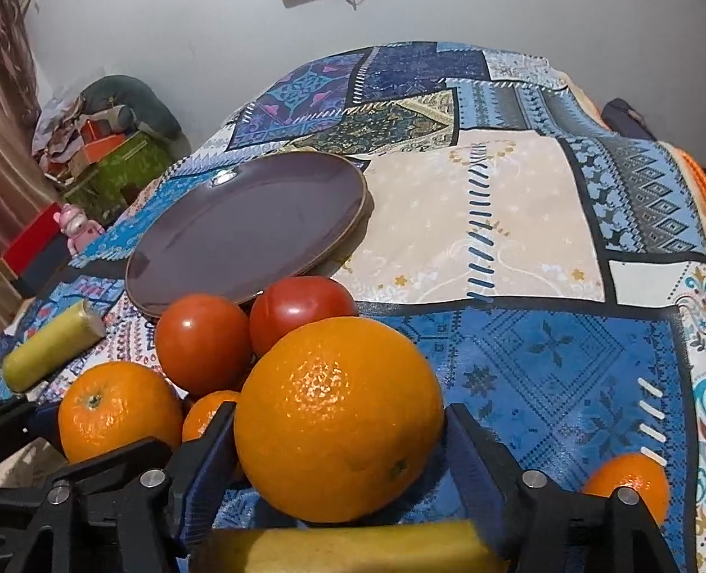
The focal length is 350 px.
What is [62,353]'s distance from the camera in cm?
18.7

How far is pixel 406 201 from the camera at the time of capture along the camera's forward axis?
0.229m

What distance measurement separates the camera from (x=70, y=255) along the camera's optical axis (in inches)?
33.05

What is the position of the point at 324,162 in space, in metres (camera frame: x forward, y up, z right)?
(0.280, 0.105, -0.023)

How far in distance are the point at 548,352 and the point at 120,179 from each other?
1.651 meters

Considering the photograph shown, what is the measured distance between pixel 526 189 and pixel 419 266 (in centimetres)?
8.7

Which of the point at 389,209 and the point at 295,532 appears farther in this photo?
the point at 389,209

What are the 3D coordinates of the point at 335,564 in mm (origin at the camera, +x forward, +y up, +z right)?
(68, -71, -4)

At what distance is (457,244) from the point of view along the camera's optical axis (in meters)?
0.186

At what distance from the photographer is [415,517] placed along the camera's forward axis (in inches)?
3.91

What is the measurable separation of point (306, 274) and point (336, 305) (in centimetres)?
6.8

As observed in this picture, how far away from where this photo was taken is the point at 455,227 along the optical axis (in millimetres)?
194

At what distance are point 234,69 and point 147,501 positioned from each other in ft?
5.379

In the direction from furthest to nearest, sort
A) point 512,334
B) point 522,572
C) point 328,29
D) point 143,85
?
1. point 143,85
2. point 328,29
3. point 512,334
4. point 522,572

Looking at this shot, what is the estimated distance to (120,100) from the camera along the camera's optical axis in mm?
1198

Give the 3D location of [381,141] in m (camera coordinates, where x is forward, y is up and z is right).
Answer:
(0.374, 0.166, 0.033)

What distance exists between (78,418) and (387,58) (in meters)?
0.661

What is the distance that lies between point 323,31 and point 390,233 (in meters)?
1.354

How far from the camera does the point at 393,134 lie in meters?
0.395

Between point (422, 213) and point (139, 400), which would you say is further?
point (422, 213)

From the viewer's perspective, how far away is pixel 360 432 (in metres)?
0.082

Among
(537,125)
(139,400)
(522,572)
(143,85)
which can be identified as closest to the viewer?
(522,572)
